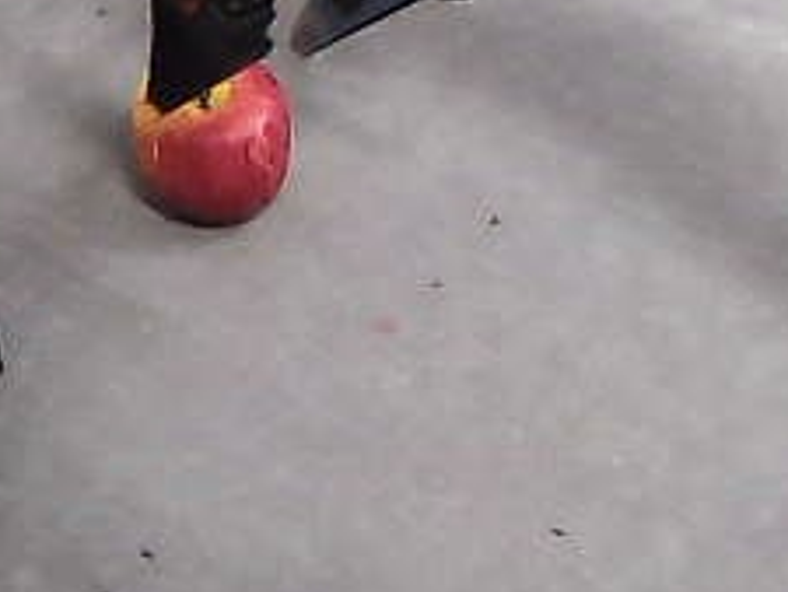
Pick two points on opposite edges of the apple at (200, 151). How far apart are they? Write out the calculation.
Actual size ~ 6.7 cm
Edge pixels: (138, 161), (287, 137)
Size in the image = sqrt((287 - 138)**2 + (161 - 137)**2) = 151 px
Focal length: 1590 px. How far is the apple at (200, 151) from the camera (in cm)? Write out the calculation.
Depth = focal length * actual size / size in the image = 1590 * 6.7 / 151 = 70.5 cm
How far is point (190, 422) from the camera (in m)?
0.666
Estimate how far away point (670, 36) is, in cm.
84.2
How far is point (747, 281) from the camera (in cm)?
74.1
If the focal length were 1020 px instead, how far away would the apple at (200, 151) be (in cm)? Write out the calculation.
Depth = focal length * actual size / size in the image = 1020 * 6.7 / 151 = 45.3 cm
